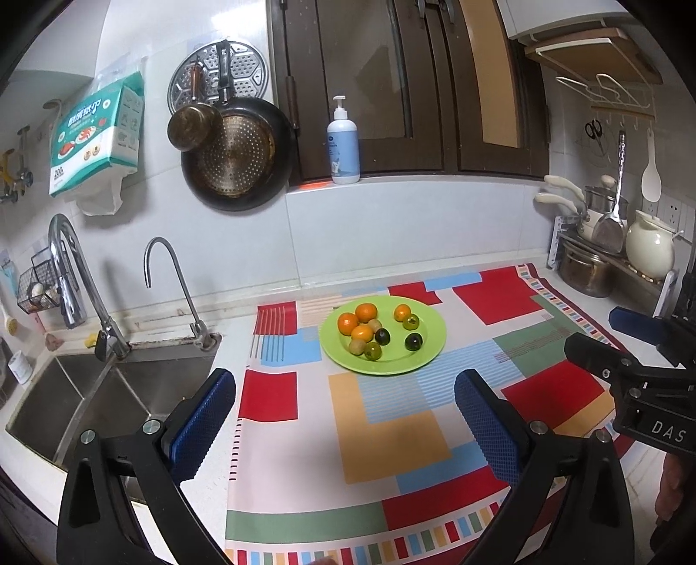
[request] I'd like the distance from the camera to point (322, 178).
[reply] 540 millimetres
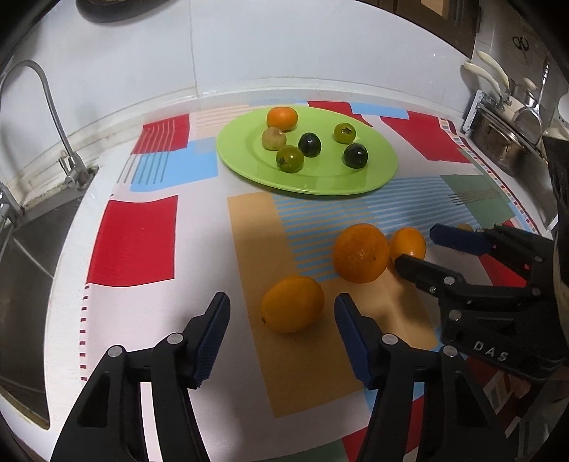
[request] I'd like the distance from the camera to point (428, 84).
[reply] 330 millimetres
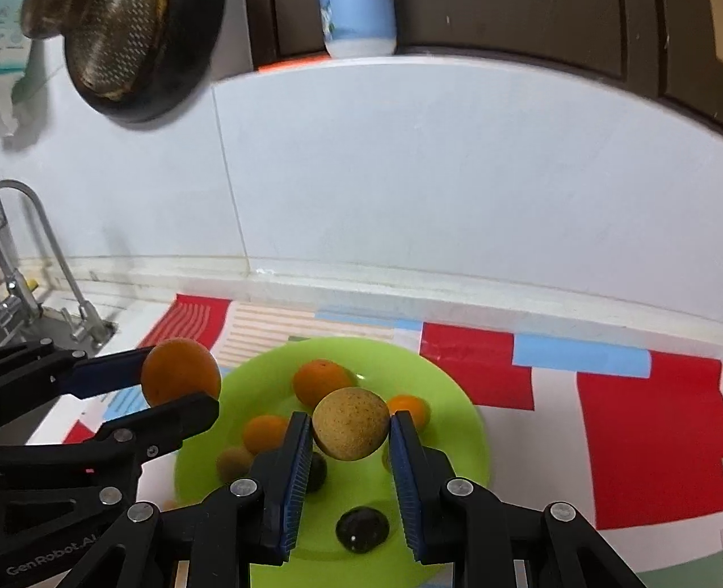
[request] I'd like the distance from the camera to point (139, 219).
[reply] 360 millimetres
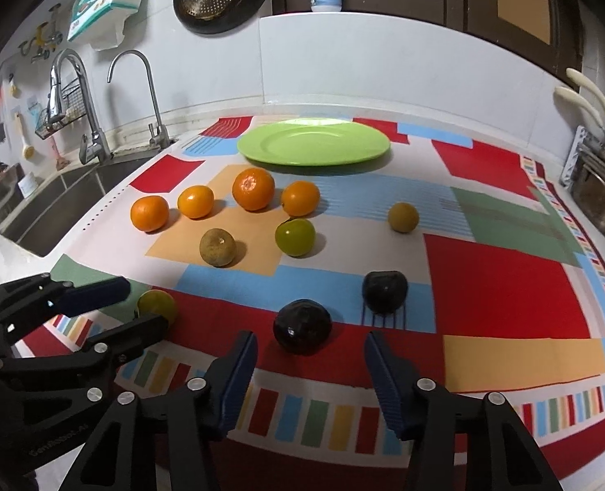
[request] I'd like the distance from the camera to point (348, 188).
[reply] 262 millimetres
